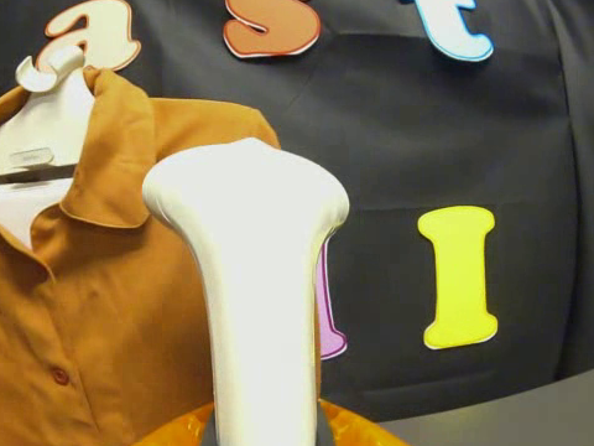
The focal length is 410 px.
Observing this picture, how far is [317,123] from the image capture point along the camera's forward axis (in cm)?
72.7

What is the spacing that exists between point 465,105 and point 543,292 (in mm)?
493

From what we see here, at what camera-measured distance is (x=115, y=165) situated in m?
0.27

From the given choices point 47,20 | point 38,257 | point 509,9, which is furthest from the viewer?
point 509,9

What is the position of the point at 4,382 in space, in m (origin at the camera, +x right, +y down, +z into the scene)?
(-0.248, 0.156, 0.254)

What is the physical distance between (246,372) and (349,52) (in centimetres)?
76.6

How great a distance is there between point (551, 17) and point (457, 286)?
85.4cm

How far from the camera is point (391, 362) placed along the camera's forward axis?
74.1 cm

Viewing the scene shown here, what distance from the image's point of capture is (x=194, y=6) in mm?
714

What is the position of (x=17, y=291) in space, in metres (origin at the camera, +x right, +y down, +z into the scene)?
(-0.217, 0.061, 0.258)

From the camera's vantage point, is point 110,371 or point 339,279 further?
point 339,279

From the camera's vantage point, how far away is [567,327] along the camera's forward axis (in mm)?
787

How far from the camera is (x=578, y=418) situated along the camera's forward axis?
294 mm

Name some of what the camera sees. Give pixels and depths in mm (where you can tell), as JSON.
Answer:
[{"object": "pale hanger", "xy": [41, 128]}, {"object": "orange shirt", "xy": [25, 314], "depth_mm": 259}, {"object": "garment steamer", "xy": [261, 351], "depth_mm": 117}]

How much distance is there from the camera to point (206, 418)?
118 millimetres

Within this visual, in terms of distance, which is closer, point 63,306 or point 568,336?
point 63,306

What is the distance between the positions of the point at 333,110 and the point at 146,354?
2.004 ft

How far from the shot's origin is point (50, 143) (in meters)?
0.30
